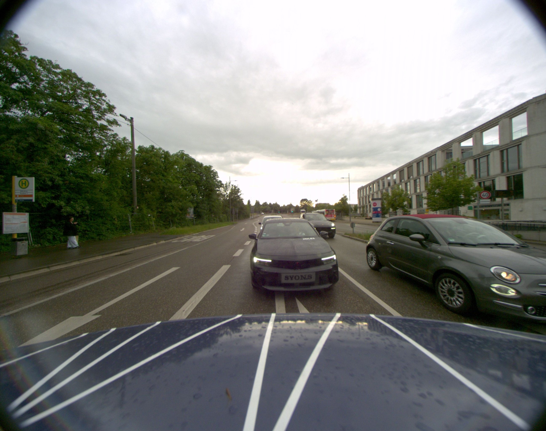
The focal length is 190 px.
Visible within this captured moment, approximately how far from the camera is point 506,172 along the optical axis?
2712cm

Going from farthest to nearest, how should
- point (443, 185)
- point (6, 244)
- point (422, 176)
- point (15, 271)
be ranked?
point (422, 176), point (443, 185), point (6, 244), point (15, 271)

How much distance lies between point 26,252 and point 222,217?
40369 millimetres

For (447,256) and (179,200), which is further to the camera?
(179,200)

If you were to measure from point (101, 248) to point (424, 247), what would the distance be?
47.9 ft

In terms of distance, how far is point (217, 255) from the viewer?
8.57 meters

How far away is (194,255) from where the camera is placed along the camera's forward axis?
8750mm

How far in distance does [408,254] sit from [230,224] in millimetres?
32958

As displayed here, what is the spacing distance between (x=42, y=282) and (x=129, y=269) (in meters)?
2.09

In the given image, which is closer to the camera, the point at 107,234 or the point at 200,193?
the point at 107,234

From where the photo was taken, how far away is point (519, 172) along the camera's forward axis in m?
25.3

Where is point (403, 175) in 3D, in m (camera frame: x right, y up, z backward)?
(36.68, 11.84, -54.36)

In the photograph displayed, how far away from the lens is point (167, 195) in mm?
29704

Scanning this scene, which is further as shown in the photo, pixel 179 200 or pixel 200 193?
pixel 200 193

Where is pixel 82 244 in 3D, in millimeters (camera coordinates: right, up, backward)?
(-12591, -1783, -12566)

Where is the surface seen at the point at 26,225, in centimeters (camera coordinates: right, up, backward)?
(-1051, -34, -812)

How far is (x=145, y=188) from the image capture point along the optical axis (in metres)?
24.2

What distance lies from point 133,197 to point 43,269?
14767mm

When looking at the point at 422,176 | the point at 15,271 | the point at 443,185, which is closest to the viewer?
the point at 15,271

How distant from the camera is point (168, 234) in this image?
1768 centimetres

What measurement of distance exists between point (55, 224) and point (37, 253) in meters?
2.92

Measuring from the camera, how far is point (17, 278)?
5805mm

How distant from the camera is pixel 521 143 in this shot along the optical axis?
2490 cm
